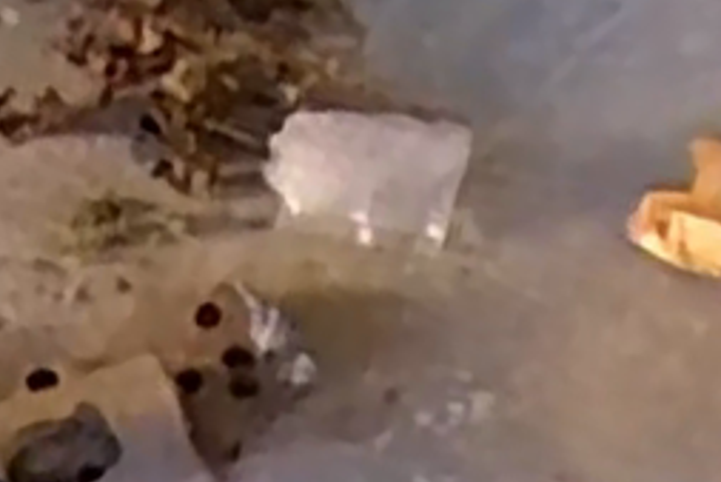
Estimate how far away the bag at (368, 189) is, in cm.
86.5
